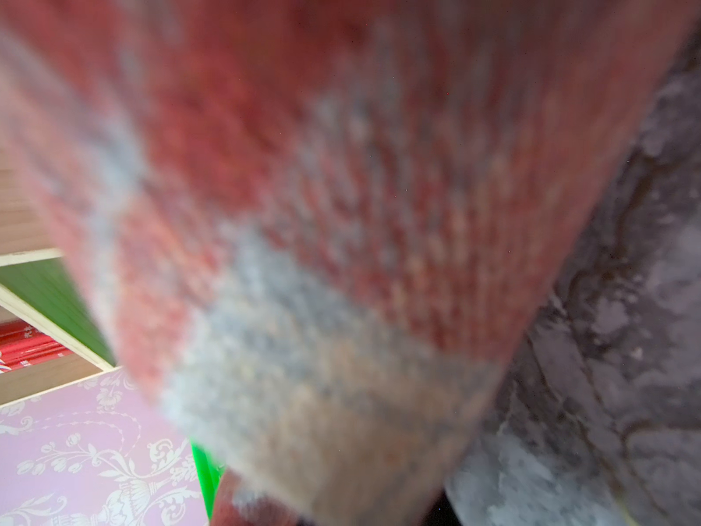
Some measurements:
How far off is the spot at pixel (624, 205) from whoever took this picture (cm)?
It's 5.9 cm away.
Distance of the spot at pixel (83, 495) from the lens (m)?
The camera is 0.691 m from the spot at pixel (83, 495).
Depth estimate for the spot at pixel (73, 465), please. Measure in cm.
Approximately 70.2 cm.
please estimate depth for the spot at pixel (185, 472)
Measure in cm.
76.1 cm, roughly.
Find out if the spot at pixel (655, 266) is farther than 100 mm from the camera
Nope.
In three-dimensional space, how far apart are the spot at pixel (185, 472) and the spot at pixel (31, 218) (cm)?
My estimate is 73.1 cm.
